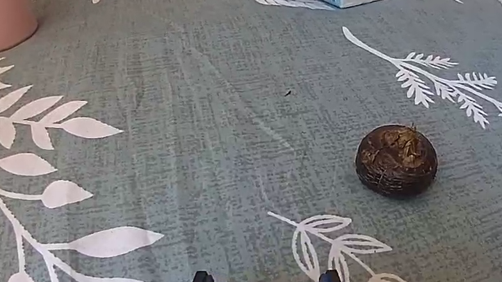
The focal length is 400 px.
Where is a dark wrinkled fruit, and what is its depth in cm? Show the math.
Location: (396, 162)
Endpoints: (356, 154), (437, 167)
Size in the image = sqrt((437 - 356)^2 + (167 - 154)^2) = 82 px
Actual size: about 3.9 cm
Depth = focal length * actual size / size in the image = 400 * 3.9 / 82 = 19.0 cm
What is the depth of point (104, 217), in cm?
17.3
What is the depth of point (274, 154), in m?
0.204
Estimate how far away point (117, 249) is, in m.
0.162
